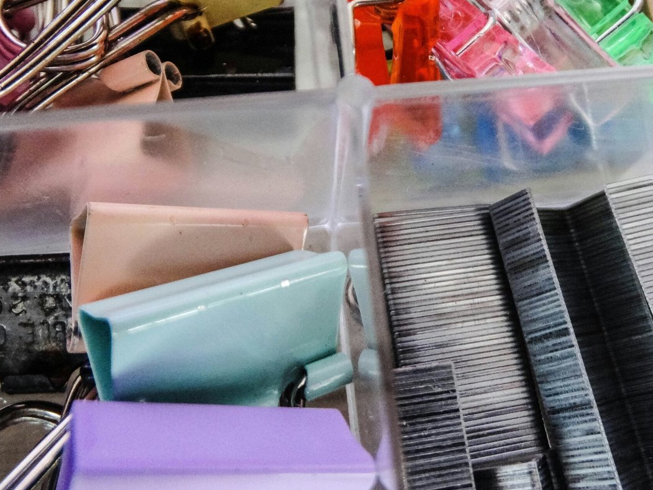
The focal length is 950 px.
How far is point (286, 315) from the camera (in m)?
0.082
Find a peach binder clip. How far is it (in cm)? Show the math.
Location: (166, 247)
Edge pixels: (71, 265), (305, 221)
Span in the image = sqrt((305 - 71)^2 + (265 - 221)^2) = 238 px
True span ≈ 2.1 cm
Distance from the camera = focal length * true span / span in the image = 950 * 2.1 / 238 = 8.4 cm
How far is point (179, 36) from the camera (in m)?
0.107
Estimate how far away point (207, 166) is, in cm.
9.3
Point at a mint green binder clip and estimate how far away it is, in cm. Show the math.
Location: (225, 336)
Edge pixels: (90, 354), (338, 320)
Span in the image = sqrt((338 - 90)^2 + (354 - 320)^2) = 250 px
True span ≈ 2.1 cm
Distance from the camera = focal length * true span / span in the image = 950 * 2.1 / 250 = 8.0 cm
